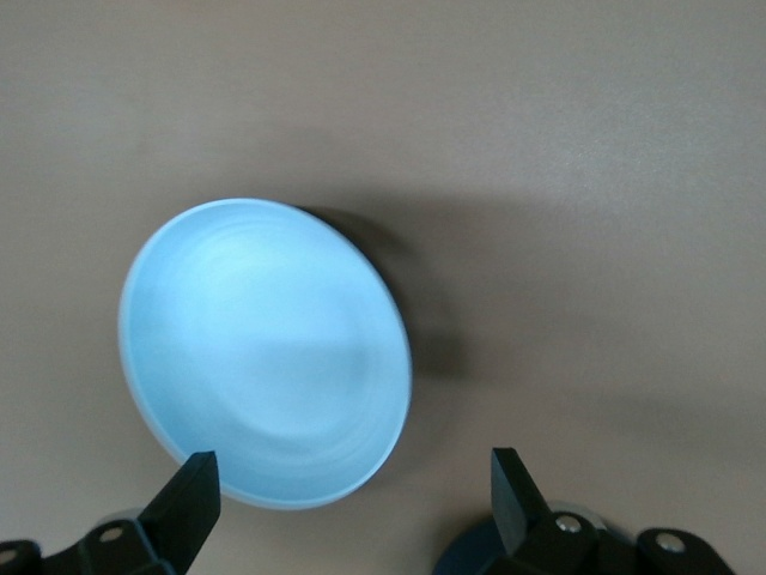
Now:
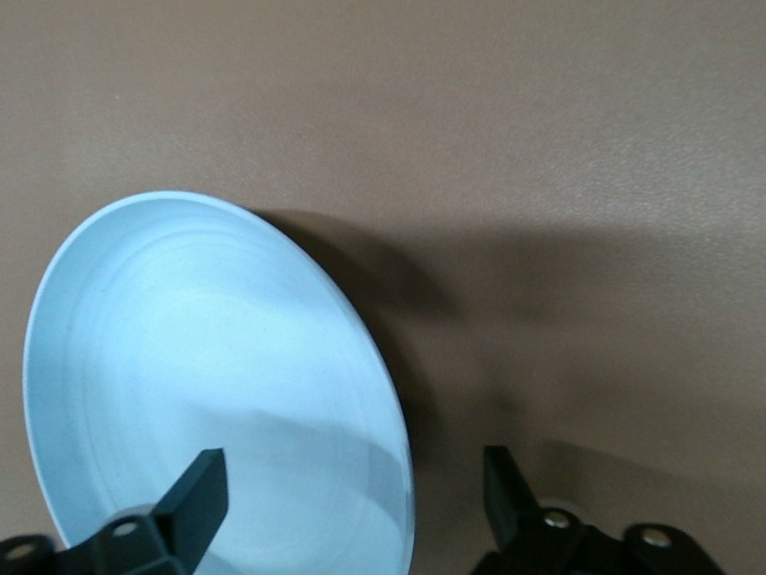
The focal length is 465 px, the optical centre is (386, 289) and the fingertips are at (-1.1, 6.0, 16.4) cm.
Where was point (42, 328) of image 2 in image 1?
[139, 289]
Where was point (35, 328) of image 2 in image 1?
[135, 290]
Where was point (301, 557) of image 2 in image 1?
[328, 427]
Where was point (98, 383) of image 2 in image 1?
[177, 323]
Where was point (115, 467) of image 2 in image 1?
[188, 377]
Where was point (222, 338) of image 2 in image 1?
[271, 291]
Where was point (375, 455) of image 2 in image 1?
[383, 360]
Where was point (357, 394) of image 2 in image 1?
[373, 324]
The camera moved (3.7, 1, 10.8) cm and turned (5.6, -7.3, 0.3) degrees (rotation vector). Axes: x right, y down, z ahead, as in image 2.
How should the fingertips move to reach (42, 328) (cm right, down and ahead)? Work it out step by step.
In image 1: (139, 289)
Lens distortion: small
Without the rotation = (139, 289) rotated by (-5.6, 7.3, -0.3) degrees = (210, 334)
Disparity in x = 210 − 42 = 168 px
Pixels from centre = 210 − 386 = -176 px
Depth = (focal length × move right − pixels from centre × move ahead) / disparity = (465 × 3.7 − (-176) × 10.8) / 168 = (1720.5 − (-1900.8)) / 168 = 3621.3 / 168 = 21.6 cm
Right of the camera ≈ -16.2 cm
Down from the camera ≈ 1.8 cm
From the fingertips = (right, down, depth) − fingertips = (-16.2, 1.8, 21.6) − (-1.1, 6.0, 16.4) = (-15.1, -4.2, 5.2) cm
Between the fingers? no
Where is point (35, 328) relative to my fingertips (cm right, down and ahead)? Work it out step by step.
In image 1: (135, 290)
Lens distortion: small
Without the rotation = (135, 290) rotated by (-5.6, 7.3, -0.3) degrees = (206, 335)
Disparity in x = 206 − 35 = 171 px
Pixels from centre = 206 − 386 = -180 px
Depth = (focal length × move right − pixels from centre × move ahead) / disparity = (465 × 3.7 − (-180) × 10.8) / 171 = (1720.5 − (-1944)) / 171 = 3664.5 / 171 = 21.4 cm
Right of the camera ≈ -16.4 cm
Down from the camera ≈ 1.8 cm
From the fingertips = (right, down, depth) − fingertips = (-16.4, 1.8, 21.4) − (-1.1, 6.0, 16.4) = (-15.3, -4.2, 5.0) cm
Between the fingers? no
